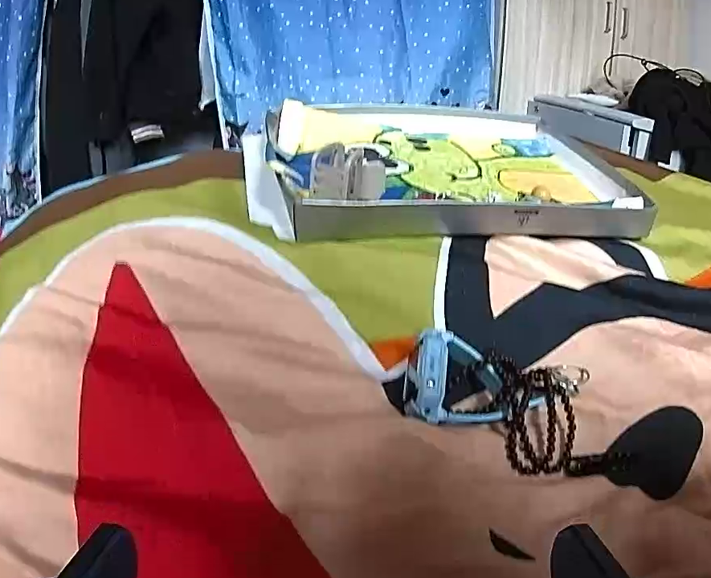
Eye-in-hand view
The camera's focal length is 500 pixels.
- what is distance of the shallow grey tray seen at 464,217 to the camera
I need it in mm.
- about 374 millimetres
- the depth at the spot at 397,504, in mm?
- about 226 millimetres
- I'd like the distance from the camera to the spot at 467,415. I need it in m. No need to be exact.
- about 0.28 metres
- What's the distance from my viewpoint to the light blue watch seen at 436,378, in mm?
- about 277 millimetres
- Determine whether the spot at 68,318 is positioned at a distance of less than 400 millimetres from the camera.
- yep
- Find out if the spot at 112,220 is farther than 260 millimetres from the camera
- yep
